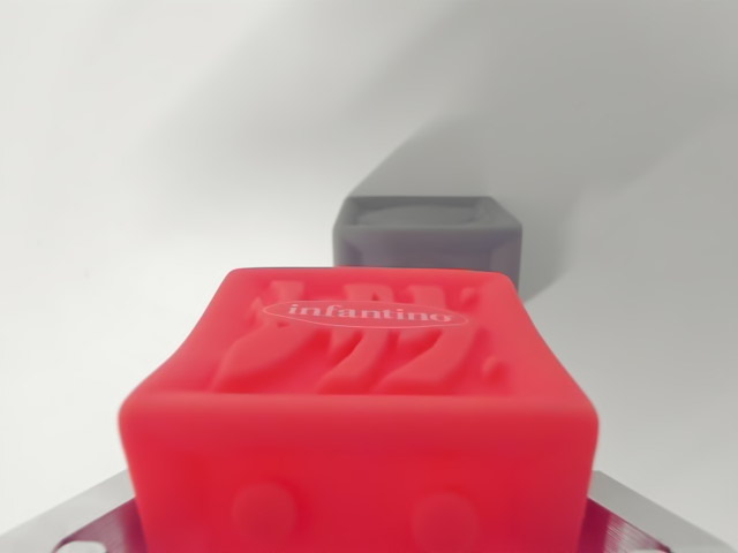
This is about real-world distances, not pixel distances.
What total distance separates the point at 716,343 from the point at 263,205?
18.4 centimetres

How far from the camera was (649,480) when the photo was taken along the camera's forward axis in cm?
25.0

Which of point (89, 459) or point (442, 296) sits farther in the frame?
point (89, 459)

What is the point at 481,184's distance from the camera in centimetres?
21.4

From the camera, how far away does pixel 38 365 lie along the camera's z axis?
237 mm

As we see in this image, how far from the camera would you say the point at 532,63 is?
0.201 meters

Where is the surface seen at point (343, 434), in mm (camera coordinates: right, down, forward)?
(-4, 19, 70)

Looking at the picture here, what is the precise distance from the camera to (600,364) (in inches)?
9.23

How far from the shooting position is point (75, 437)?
24.7 cm

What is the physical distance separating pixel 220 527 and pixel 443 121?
164mm

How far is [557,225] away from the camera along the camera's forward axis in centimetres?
21.8

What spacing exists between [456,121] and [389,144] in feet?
0.082

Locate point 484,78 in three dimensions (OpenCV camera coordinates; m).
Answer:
(0.037, -0.069, 0.203)

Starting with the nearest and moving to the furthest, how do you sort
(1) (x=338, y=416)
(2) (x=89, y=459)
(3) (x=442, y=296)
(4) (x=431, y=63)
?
(1) (x=338, y=416) < (3) (x=442, y=296) < (4) (x=431, y=63) < (2) (x=89, y=459)

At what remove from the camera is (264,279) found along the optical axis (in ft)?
0.345

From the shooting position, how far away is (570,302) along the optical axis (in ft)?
0.743

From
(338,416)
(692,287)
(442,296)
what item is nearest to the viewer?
(338,416)

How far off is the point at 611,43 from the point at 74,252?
20.8cm

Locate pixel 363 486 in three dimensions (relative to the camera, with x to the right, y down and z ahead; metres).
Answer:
(-0.002, 0.026, 0.072)

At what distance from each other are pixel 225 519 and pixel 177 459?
0.034 ft

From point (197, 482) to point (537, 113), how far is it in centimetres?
17.6

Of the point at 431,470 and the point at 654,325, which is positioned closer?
the point at 431,470

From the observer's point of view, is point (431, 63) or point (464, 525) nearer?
point (464, 525)
